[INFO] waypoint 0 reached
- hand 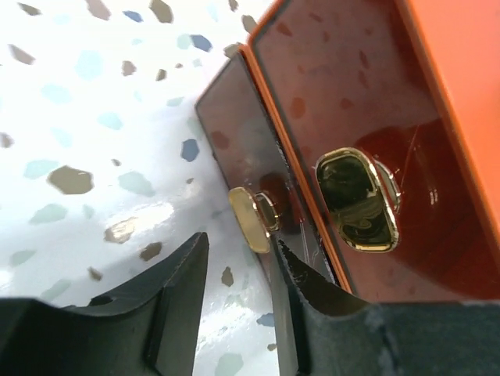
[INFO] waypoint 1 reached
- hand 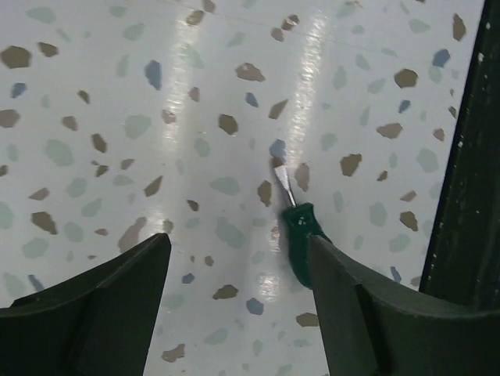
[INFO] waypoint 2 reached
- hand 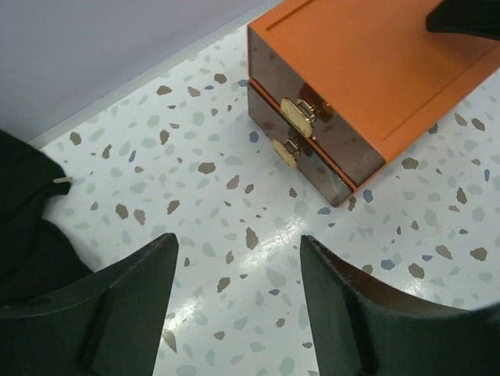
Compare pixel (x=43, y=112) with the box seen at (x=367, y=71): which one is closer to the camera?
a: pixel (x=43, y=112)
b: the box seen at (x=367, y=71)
b
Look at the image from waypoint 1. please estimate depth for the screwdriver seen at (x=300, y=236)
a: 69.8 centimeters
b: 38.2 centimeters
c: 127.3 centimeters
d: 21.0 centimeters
d
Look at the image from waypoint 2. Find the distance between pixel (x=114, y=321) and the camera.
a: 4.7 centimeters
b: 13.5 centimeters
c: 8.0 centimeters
c
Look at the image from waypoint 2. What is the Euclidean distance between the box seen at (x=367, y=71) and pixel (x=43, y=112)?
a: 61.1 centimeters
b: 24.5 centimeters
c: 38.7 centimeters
c
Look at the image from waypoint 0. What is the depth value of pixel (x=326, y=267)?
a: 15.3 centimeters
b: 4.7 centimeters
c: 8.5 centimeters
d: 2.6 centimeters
a
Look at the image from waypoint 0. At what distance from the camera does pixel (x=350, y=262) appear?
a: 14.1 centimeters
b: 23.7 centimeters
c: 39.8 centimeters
a
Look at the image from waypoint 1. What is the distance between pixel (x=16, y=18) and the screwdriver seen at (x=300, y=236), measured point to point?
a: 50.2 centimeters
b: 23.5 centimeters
b
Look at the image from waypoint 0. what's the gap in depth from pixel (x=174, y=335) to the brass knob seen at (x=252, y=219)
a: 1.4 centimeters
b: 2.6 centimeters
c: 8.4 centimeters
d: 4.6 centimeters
c
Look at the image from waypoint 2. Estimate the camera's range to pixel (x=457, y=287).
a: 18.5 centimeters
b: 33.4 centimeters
b
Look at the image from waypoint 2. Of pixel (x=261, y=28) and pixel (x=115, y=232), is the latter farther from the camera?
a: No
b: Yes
b
